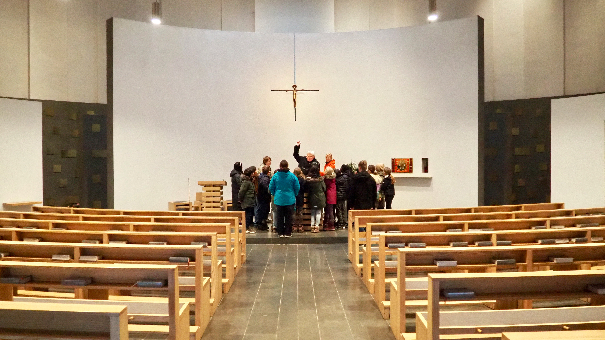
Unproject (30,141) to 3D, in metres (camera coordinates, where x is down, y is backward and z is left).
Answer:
(-0.63, -8.88, 5.91)

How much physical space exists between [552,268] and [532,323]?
266 cm

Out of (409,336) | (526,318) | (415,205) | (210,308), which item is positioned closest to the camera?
(526,318)

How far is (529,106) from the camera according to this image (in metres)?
9.49

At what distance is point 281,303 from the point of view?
4008 mm

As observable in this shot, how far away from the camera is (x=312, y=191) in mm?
7492

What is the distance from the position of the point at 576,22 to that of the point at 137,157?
1051 cm

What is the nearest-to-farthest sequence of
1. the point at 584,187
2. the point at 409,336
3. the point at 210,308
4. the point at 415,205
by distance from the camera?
1. the point at 409,336
2. the point at 210,308
3. the point at 584,187
4. the point at 415,205

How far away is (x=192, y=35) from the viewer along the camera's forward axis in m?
10.2

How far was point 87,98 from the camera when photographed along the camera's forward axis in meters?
10.1

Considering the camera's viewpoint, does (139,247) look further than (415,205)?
No

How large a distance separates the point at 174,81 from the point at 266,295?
287 inches

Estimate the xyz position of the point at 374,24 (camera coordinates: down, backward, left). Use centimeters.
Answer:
(-399, -1123, -197)

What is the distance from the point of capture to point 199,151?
10.2 meters

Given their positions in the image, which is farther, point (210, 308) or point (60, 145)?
point (60, 145)

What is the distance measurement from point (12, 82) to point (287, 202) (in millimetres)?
6919

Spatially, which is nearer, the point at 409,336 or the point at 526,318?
the point at 526,318

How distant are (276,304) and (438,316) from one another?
2157mm

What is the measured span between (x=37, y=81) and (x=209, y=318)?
852cm

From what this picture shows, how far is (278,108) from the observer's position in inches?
414

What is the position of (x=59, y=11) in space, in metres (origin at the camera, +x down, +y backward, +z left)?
(-3.76, -9.66, 5.74)

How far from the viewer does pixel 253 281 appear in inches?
190

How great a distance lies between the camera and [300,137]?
10.5m
